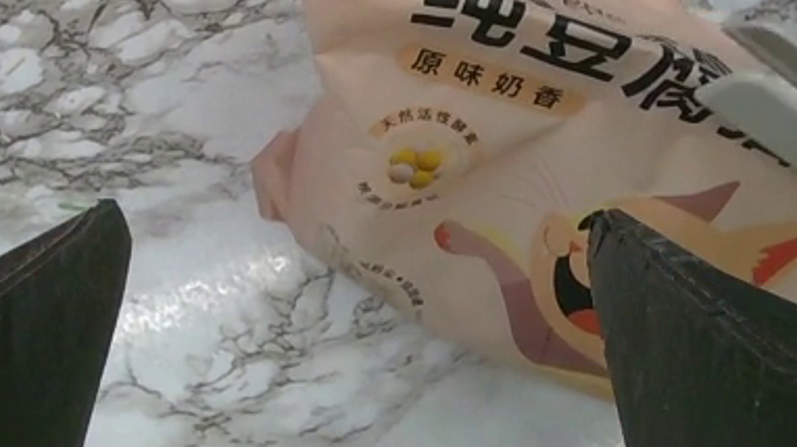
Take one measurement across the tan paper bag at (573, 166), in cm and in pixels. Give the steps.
Physical size: about 13.7 cm
Edge pixels: (445, 334), (689, 16)
Apparent size = sqrt((689 - 445)^2 + (334 - 16)^2) = 401 px
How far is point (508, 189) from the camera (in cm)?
25.0
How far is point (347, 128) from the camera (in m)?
0.23
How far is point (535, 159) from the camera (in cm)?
24.3
